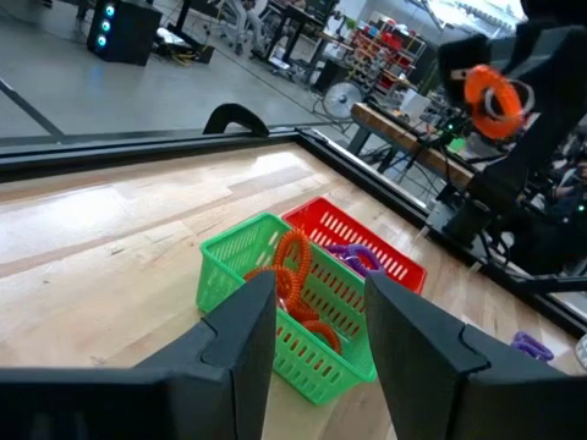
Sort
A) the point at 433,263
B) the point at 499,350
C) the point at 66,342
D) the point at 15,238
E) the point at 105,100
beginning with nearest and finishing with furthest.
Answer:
the point at 499,350
the point at 66,342
the point at 15,238
the point at 433,263
the point at 105,100

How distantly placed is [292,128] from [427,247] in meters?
0.364

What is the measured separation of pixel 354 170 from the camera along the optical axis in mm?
799

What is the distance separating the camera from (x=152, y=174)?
44.7 cm

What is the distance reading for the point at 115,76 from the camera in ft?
9.275

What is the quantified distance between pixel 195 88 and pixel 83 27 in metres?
1.090

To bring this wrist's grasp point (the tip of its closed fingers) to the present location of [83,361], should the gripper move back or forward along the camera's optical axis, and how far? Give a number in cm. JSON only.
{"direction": "forward", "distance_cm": 12.4}

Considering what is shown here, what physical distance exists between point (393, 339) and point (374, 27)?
3.873 metres

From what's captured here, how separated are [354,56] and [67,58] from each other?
230.8 centimetres

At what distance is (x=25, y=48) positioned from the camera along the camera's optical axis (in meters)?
2.498

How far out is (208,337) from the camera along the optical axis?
0.219 feet

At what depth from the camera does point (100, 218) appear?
0.345m

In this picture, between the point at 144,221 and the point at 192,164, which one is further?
the point at 192,164

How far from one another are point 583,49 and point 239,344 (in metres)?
0.319

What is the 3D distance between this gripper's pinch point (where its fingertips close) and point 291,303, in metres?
0.217

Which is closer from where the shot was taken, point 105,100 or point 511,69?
point 511,69

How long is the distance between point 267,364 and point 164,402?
0.053 m

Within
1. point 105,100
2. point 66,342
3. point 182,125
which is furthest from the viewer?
point 182,125

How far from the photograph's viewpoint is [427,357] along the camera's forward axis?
7.1 cm

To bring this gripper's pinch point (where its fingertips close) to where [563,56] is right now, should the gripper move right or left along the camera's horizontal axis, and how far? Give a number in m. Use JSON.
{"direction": "right", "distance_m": 0.176}

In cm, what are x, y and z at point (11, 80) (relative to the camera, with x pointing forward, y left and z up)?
(208.7, 149.9, 74.4)

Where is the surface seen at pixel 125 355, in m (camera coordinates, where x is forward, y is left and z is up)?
(0.251, 0.108, -0.086)

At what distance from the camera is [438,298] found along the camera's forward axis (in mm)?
542

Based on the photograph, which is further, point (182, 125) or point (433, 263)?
point (182, 125)

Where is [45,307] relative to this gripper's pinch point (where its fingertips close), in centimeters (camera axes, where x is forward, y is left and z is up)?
(14.1, 16.8, -3.6)

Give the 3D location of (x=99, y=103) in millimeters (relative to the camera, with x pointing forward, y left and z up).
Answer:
(2346, 1154, 694)

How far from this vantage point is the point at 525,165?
64.2cm
